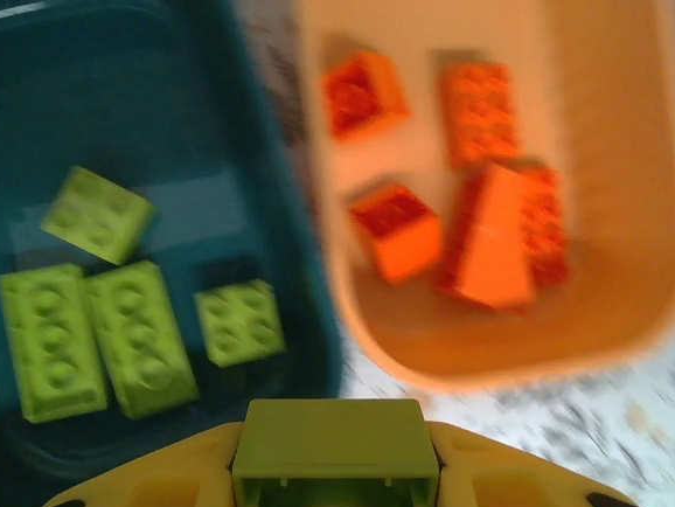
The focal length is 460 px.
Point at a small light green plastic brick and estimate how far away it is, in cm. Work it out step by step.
Position in the image: (49, 332)
Edge pixels: (38, 269), (67, 416)
Apparent span = √((67 - 38)² + (416 - 269)²) = 150 px
Actual span ≈ 6.5 cm
Depth = focal length × actual span / apparent span = 460 × 6.5 / 150 = 19.9 cm
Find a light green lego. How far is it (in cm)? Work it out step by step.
Position in the image: (239, 318)
Edge pixels: (231, 286), (248, 360)
Apparent span = √((248 - 231)² + (360 - 286)²) = 76 px
Actual span ≈ 3.4 cm
Depth = focal length × actual span / apparent span = 460 × 3.4 / 76 = 20.6 cm
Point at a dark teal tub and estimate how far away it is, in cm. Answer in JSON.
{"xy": [138, 92], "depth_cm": 21.9}
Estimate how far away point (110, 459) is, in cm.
21.0
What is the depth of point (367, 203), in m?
0.23
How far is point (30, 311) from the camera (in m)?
0.20
